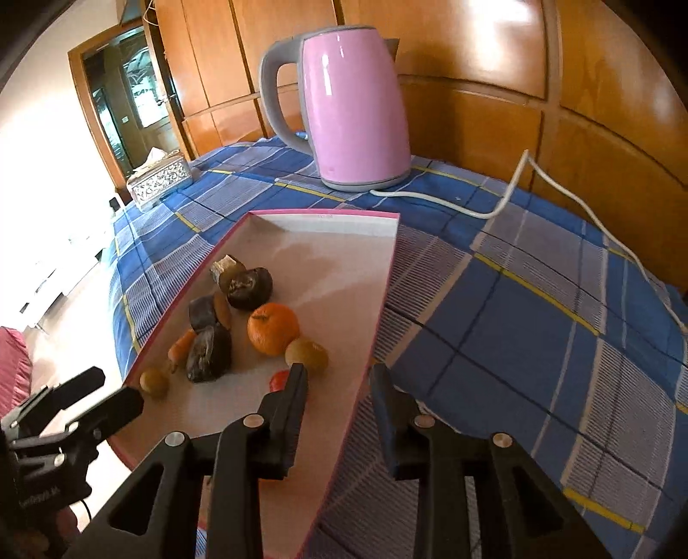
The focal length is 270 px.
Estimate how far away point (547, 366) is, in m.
0.160
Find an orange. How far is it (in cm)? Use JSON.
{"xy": [273, 323], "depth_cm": 17.6}
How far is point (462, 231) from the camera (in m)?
0.264
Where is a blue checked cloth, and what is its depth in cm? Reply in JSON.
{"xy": [519, 325], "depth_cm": 18.7}
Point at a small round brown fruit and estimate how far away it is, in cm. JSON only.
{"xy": [302, 350], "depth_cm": 17.1}
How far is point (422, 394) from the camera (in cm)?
16.5
